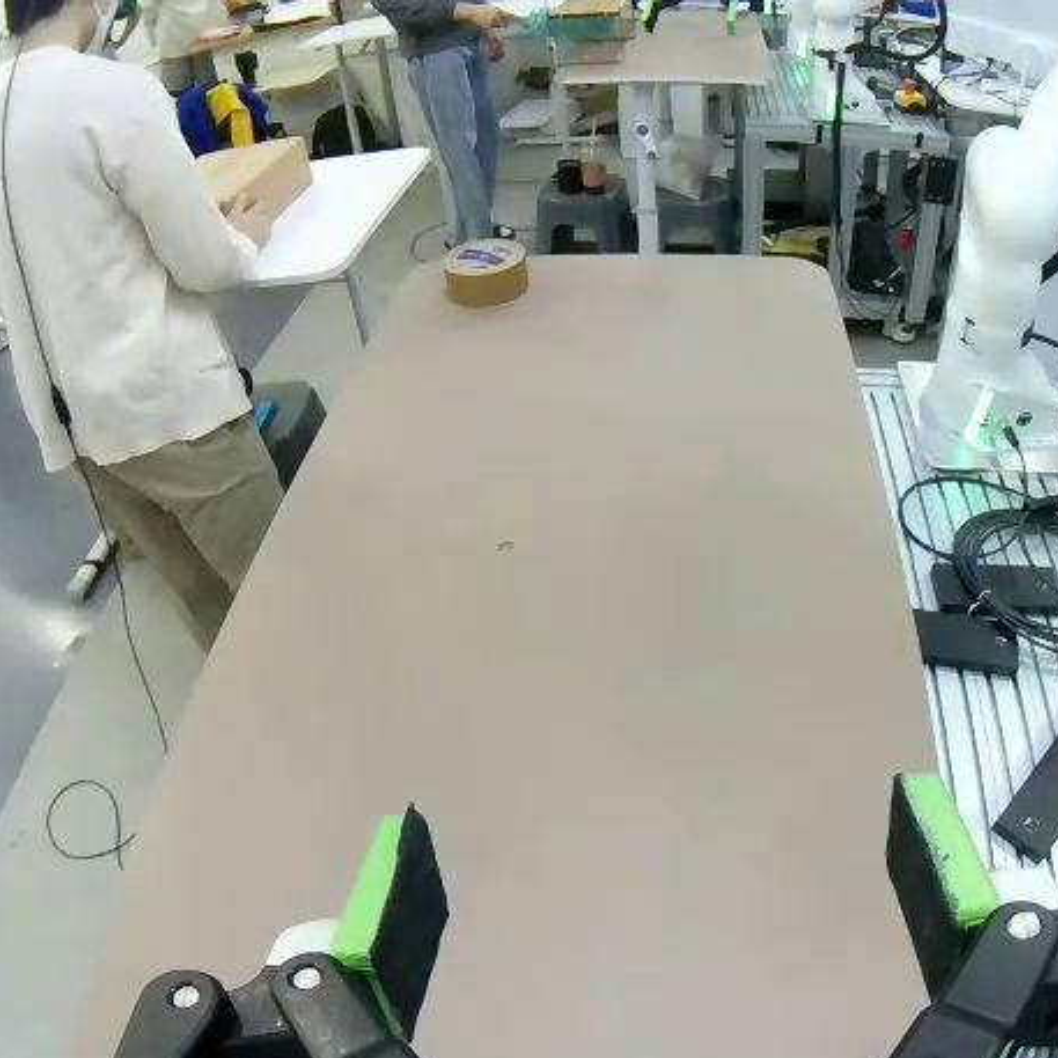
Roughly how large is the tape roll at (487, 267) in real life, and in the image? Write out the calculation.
True size ≈ 10.9 cm
Opposite edges: (444, 278), (527, 268)
Size in pixels = √((527 - 444)² + (278 - 268)²) = 84 px
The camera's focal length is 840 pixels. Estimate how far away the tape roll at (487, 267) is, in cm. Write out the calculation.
Distance from the camera = focal length × true size / size in pixels = 840 × 10.9 / 84 = 109.0 cm
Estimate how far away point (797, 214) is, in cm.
267.3
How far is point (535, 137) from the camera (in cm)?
388.7
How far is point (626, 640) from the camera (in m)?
0.67
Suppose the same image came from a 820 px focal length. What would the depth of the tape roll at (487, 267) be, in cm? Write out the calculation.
Distance from the camera = focal length × true size / size in pixels = 820 × 10.9 / 84 = 106.4 cm
